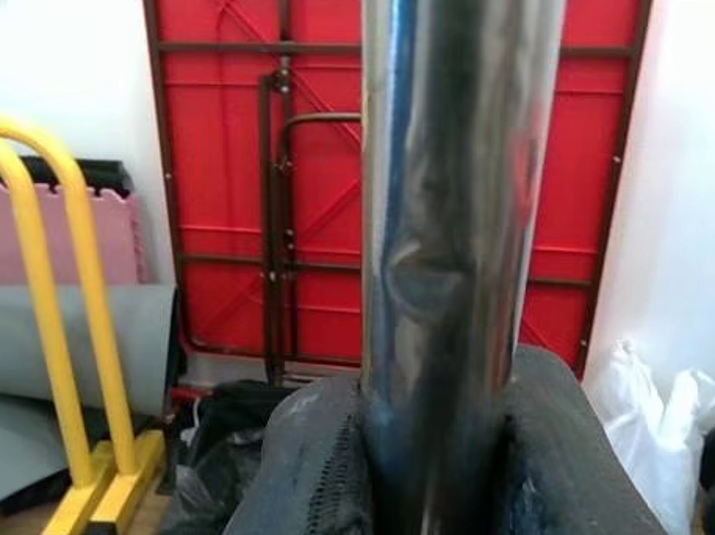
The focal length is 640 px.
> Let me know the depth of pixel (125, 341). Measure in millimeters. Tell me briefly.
It's about 1177 millimeters away.
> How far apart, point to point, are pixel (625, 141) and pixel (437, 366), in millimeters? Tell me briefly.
Looks like 1135 millimeters.
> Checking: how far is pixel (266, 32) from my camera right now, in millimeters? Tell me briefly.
Its depth is about 1134 millimeters.
